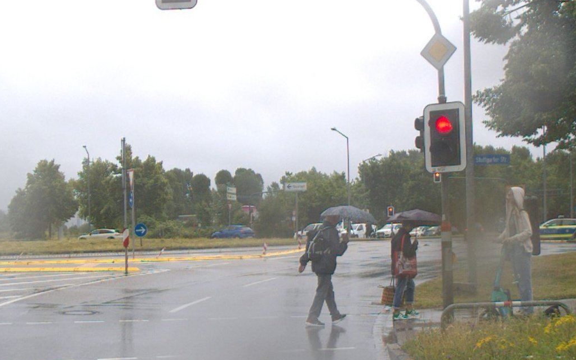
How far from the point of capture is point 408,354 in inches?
384

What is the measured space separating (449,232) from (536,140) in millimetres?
12211

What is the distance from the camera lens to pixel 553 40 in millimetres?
23375

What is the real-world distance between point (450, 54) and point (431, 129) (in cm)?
112

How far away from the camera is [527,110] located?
885 inches

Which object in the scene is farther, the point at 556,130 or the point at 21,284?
the point at 556,130

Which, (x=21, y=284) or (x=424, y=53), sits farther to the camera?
(x=21, y=284)

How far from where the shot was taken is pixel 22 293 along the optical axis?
1901 cm

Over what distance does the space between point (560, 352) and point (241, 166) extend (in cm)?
4572

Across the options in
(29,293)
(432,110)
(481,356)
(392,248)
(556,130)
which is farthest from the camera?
(556,130)

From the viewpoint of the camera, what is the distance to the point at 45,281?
22.6 meters

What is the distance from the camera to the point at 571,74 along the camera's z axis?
2111cm

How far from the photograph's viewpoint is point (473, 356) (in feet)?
25.0

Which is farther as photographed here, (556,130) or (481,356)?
(556,130)

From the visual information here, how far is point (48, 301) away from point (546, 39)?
12.6 metres

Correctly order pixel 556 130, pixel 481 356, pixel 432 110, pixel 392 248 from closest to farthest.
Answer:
pixel 481 356 < pixel 432 110 < pixel 392 248 < pixel 556 130

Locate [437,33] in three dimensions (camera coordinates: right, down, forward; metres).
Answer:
(2.27, -2.12, 14.06)

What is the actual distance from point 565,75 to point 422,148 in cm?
1058

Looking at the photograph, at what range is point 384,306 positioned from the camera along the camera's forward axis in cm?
1484

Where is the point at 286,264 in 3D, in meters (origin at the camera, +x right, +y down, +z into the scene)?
(-0.10, 3.85, 43.30)

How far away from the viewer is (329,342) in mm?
14002

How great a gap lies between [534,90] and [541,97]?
531mm

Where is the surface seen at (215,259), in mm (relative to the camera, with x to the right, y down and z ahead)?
(-2695, 2831, 33743)
